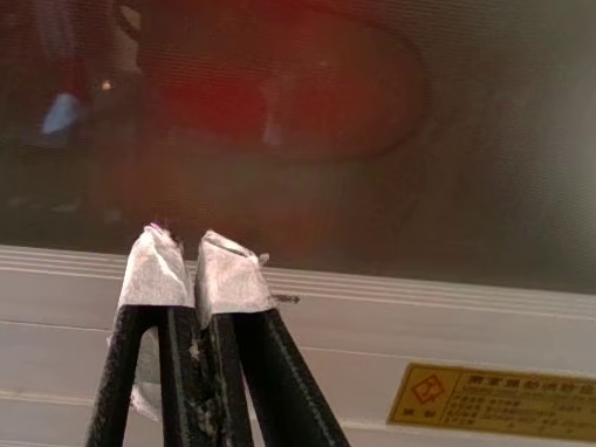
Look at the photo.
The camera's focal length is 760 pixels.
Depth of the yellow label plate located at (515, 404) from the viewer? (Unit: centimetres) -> 31.6
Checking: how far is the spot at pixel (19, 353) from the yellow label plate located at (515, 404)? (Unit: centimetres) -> 19.6
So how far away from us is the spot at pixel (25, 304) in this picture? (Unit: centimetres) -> 27.0
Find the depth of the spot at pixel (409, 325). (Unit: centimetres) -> 29.9
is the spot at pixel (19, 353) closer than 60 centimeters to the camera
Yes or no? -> yes
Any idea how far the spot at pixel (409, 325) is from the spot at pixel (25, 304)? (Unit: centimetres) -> 14.6
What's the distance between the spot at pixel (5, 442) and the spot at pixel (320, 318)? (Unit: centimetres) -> 14.5
